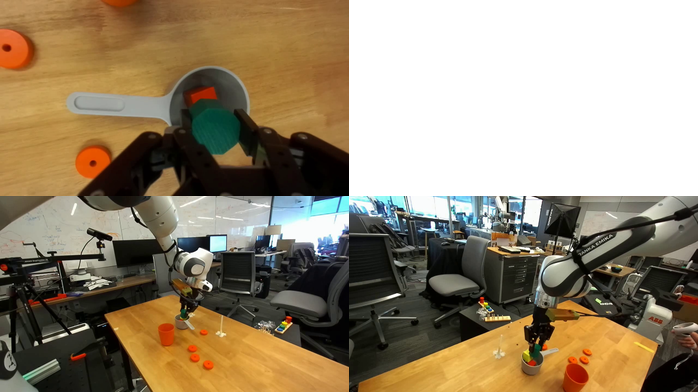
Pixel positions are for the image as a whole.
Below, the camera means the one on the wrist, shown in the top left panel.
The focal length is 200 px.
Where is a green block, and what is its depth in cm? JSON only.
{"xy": [215, 128], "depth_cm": 15.1}
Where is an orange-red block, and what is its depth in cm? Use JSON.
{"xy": [204, 94], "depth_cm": 21.5}
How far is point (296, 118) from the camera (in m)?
0.293
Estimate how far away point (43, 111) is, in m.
0.211
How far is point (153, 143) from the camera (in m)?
0.111
